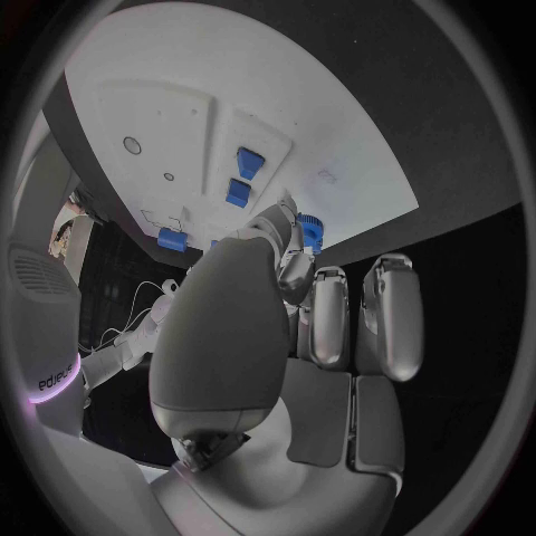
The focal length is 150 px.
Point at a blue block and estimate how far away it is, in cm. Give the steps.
Pixel: (250, 162)
Edges: (241, 176), (253, 152)
Apparent size = √((253 - 241)² + (176 - 152)²) = 27 px
Physical size ≈ 2.0 cm
Depth = focal length · physical size / apparent size = 150 · 2.0 / 27 = 11.1 cm
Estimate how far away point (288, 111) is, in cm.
8.5
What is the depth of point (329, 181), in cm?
13.6
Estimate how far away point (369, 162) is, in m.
0.106
